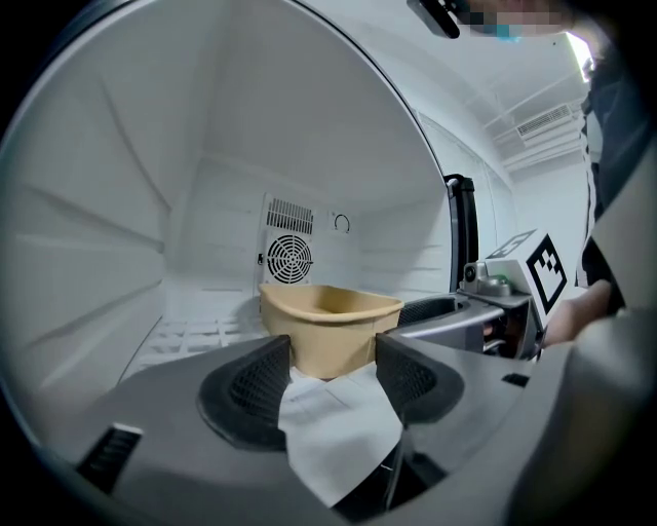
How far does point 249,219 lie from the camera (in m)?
0.213

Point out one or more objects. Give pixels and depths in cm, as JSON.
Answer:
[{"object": "round fan grille", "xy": [287, 257], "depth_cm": 24.8}, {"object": "container", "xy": [331, 321], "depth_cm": 8.2}]

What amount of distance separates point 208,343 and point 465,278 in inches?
13.61

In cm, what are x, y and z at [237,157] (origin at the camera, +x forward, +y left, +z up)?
(17.6, 13.3, 14.9)

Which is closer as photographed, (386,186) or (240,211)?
(240,211)

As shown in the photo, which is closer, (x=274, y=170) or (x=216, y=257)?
(x=216, y=257)

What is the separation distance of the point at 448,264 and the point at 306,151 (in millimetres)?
281

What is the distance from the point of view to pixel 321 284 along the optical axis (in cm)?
30.6

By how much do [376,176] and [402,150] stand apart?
0.207ft

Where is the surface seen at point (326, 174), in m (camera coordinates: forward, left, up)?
(0.223, 0.007, 0.138)

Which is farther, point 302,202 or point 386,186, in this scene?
point 302,202

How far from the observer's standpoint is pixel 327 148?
168mm

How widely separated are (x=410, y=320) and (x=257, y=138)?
0.283 m

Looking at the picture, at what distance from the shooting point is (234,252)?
0.654 ft

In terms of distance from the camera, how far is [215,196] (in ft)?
0.579

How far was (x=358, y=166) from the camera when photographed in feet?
0.659

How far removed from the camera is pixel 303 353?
0.289 ft

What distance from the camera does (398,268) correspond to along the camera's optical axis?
29.4 cm
